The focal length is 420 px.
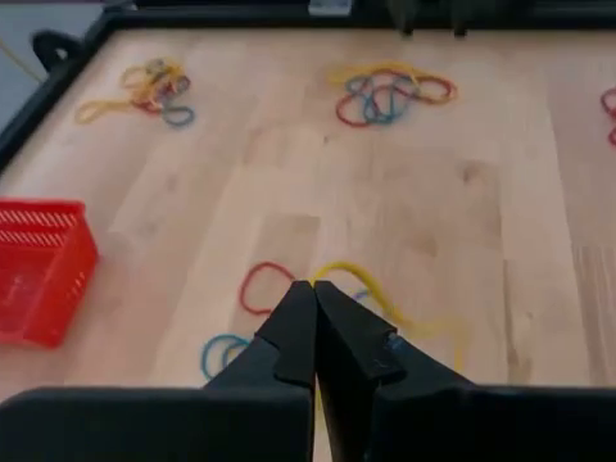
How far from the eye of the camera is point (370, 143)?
15.65 inches

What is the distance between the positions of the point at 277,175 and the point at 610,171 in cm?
27.5

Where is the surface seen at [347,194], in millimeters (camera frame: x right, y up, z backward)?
(33, 32, -365)

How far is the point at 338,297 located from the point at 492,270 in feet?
0.835

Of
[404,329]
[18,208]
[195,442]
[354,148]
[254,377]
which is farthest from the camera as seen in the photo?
[354,148]

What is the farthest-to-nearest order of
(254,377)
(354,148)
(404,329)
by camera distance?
(354,148), (404,329), (254,377)

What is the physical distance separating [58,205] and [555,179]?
0.401m

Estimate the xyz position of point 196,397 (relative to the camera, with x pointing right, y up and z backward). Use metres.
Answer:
(-0.009, -0.014, -0.034)

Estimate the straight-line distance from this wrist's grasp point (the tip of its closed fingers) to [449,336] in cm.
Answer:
20.8

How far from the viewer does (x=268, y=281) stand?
0.321m

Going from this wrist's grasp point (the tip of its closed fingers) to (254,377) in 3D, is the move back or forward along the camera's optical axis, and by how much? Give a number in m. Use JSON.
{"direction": "back", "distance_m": 0.050}

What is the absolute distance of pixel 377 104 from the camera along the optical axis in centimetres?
42.8

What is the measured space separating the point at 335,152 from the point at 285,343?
33.9cm

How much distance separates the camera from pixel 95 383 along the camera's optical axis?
283mm

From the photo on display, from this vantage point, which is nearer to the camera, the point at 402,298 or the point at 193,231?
the point at 402,298

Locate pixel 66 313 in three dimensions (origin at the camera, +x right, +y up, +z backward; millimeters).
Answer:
(-185, -63, -302)

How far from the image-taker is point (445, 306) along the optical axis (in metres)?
0.301

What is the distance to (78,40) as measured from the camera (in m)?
0.513

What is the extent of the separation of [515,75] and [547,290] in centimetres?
24.3

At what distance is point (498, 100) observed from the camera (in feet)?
1.364

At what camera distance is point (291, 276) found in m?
0.322

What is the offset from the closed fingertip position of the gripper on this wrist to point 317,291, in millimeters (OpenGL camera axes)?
(1, 6, 13)

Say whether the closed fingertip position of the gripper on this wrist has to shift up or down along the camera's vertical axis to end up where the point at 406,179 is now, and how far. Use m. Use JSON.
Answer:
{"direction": "up", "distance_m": 0.065}

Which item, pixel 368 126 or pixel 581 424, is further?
pixel 368 126

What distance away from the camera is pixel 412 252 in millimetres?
327

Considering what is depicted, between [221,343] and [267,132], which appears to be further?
[267,132]

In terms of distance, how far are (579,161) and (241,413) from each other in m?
0.412
